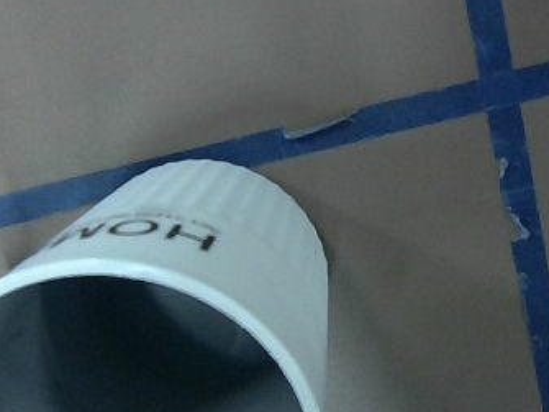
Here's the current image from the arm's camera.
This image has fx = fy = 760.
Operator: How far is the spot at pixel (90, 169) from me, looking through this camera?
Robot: ~23.6 centimeters.
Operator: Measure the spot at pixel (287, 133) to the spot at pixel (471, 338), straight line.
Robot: ~8.8 centimeters.
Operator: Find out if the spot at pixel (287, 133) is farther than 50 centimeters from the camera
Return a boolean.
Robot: False
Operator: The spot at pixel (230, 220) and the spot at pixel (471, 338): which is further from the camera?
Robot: The spot at pixel (471, 338).
